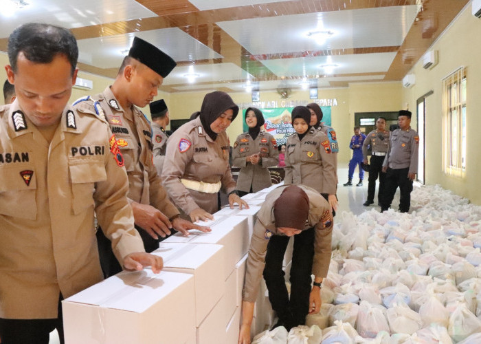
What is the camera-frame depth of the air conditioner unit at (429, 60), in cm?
681.6
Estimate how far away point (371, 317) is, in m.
1.915
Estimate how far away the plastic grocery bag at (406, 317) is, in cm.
189.8
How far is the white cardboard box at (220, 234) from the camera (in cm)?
166.0
